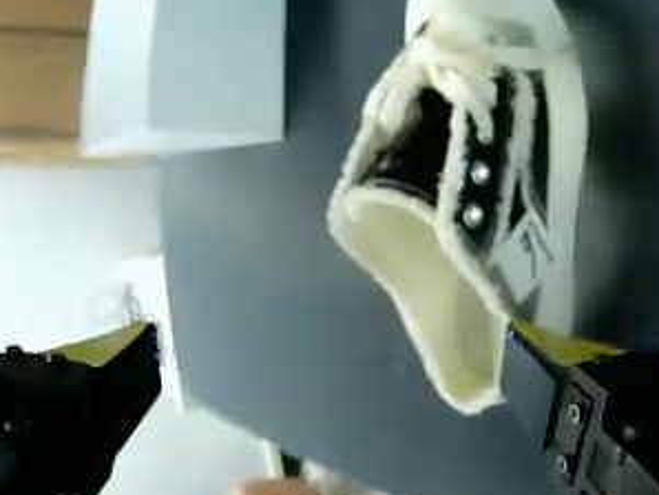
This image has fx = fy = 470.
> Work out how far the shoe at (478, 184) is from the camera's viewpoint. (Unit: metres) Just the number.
0.191
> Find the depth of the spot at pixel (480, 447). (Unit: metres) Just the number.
0.298
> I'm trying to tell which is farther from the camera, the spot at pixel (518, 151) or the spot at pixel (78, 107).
spot at pixel (78, 107)
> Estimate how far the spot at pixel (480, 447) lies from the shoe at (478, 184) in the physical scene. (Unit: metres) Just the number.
0.206
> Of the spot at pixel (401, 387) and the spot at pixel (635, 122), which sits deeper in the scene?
spot at pixel (401, 387)
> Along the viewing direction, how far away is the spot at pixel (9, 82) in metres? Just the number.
1.137
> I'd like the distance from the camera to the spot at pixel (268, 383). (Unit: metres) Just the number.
0.525
